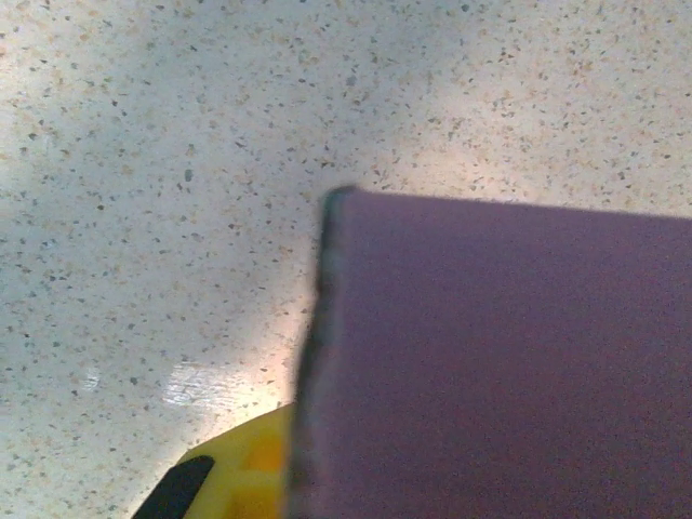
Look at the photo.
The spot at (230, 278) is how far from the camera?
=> 204 millimetres
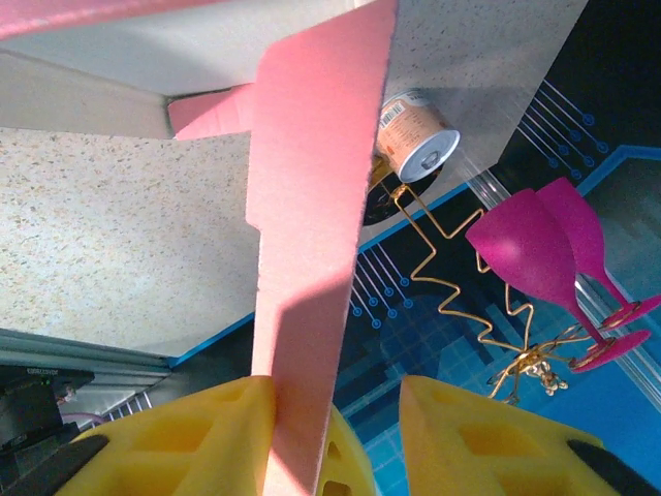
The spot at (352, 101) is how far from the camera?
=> 71 millimetres
